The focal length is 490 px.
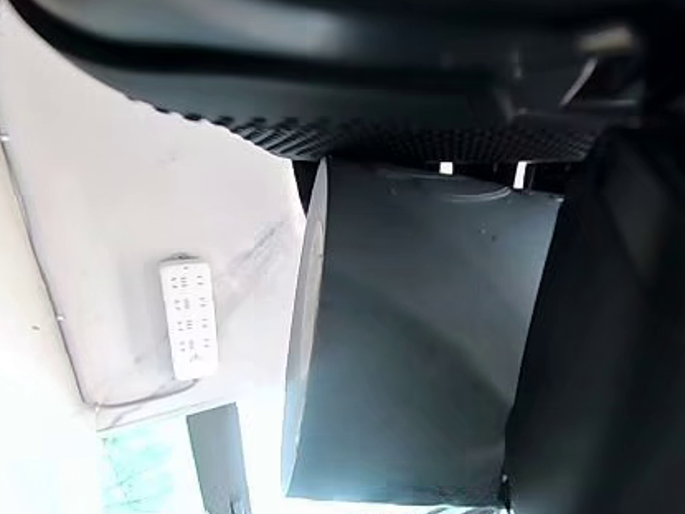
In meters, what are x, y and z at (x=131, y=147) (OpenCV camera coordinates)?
(-0.287, -0.149, 0.773)

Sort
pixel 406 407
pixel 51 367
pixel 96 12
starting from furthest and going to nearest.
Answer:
pixel 51 367, pixel 406 407, pixel 96 12

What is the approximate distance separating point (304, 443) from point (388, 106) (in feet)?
0.213

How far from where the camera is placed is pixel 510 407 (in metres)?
0.083

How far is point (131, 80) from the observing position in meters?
0.059

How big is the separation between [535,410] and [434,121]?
0.041m

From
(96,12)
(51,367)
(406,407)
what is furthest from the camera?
(51,367)

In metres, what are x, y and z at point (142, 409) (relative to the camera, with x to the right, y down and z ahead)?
(-0.346, 0.271, 0.936)

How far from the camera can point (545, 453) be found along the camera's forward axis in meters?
0.061

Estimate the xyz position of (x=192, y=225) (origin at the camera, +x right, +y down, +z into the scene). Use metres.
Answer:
(-0.231, -0.047, 0.849)

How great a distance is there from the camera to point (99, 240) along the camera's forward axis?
804 mm

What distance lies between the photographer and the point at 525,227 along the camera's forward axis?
3.58 inches

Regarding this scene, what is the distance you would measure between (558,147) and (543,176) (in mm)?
32

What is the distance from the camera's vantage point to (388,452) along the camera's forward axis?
0.297 feet

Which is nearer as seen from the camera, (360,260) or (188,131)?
(360,260)

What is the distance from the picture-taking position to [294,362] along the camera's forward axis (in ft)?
0.371

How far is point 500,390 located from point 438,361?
1.3 centimetres

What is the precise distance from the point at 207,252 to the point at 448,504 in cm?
82.0

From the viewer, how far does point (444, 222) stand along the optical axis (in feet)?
0.300

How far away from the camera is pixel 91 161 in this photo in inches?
29.89

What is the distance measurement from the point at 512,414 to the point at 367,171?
52 millimetres

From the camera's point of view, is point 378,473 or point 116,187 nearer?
point 378,473
